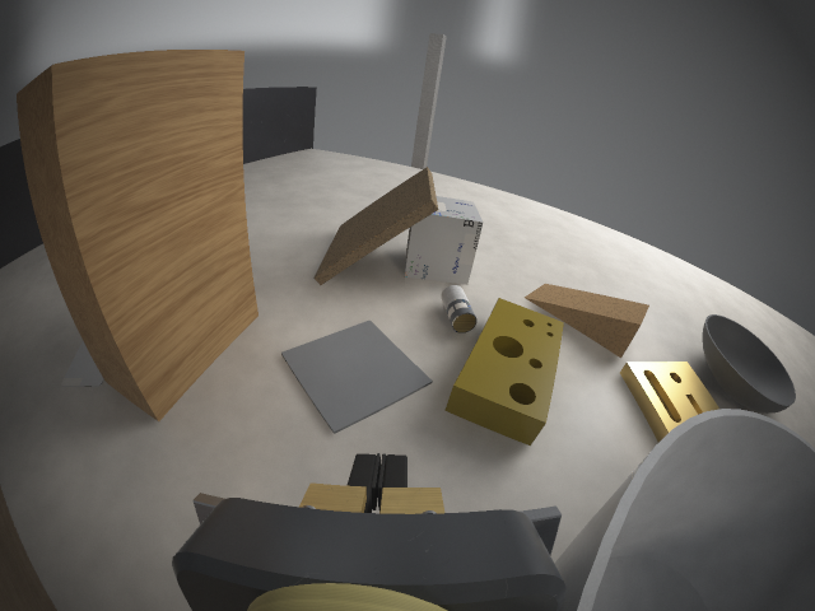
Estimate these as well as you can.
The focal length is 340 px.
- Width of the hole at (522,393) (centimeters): 2
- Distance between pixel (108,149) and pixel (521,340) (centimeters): 33
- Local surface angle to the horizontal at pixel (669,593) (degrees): 0
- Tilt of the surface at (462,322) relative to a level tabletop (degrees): 89
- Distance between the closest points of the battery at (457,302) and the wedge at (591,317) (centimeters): 9
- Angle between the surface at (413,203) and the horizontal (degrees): 42
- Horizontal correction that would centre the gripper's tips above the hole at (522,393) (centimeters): 14
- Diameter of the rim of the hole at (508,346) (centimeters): 3
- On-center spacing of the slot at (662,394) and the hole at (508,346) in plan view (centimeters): 18
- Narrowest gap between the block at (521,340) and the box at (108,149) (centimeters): 20
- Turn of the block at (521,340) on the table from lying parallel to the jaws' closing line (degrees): 63
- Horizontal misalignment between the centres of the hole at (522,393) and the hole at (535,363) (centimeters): 4
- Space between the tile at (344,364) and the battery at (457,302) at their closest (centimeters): 6
